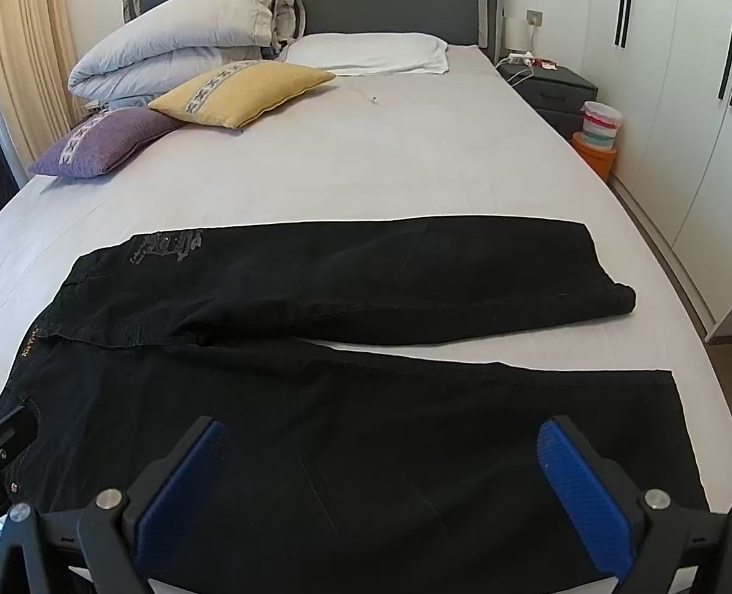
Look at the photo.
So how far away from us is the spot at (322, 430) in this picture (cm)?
approx. 31.5 cm
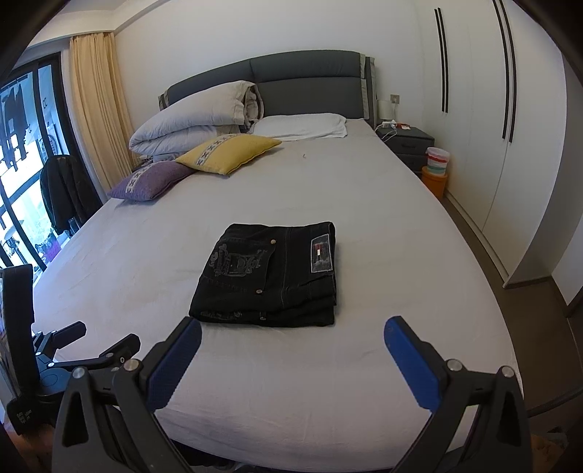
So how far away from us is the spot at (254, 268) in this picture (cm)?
approx. 42.0 cm
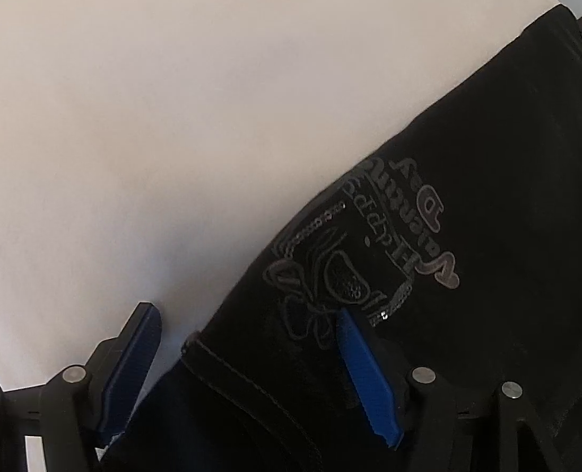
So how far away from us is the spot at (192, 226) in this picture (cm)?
approx. 12.4 cm
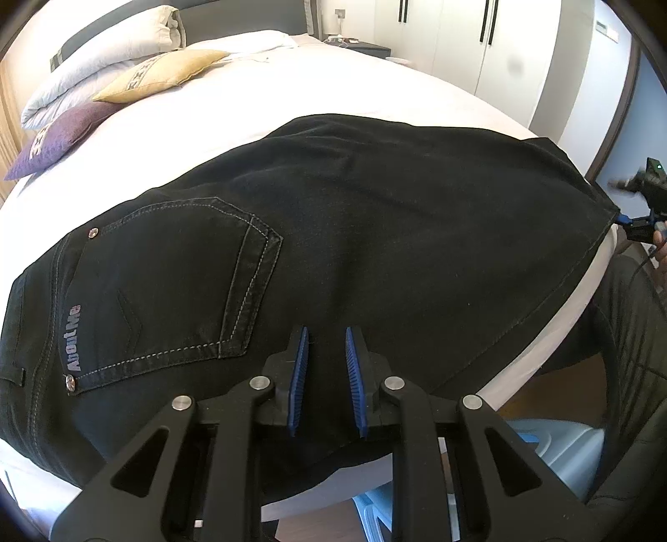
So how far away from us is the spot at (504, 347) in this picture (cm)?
approx. 12.4 cm
